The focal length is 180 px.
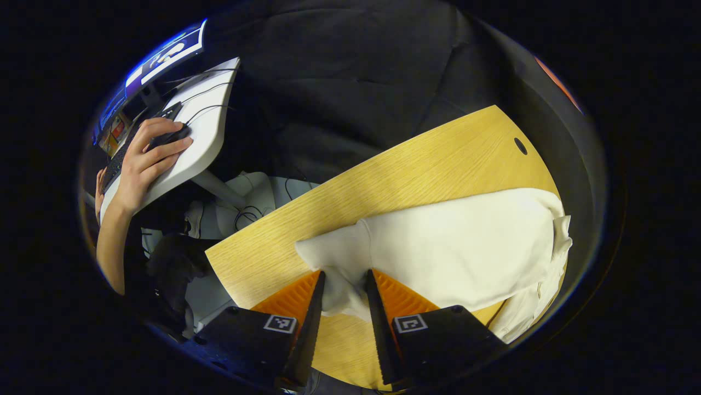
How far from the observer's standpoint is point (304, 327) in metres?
0.064

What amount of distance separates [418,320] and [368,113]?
76.0 centimetres

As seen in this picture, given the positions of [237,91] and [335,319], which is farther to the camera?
[237,91]

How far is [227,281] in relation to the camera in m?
0.123

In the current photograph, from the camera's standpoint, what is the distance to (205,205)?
835 millimetres

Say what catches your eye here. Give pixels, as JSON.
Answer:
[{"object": "white desk", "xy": [202, 137]}, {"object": "monitor", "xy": [159, 60]}]

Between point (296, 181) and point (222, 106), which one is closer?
point (222, 106)

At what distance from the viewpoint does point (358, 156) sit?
0.929 m

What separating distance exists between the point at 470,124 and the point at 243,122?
85.8cm

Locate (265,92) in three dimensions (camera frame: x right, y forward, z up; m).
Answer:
(-0.328, 0.509, 0.493)

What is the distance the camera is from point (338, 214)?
0.506ft

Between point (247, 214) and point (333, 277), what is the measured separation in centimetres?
98.5

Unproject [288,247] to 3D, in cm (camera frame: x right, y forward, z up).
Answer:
(-5.2, 14.1, -4.4)

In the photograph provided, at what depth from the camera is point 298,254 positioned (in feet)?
0.457

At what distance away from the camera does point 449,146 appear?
0.653 ft

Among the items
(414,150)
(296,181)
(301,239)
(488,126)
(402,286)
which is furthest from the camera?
(296,181)

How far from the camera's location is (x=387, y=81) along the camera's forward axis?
478 millimetres

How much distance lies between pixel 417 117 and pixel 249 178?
0.970 m
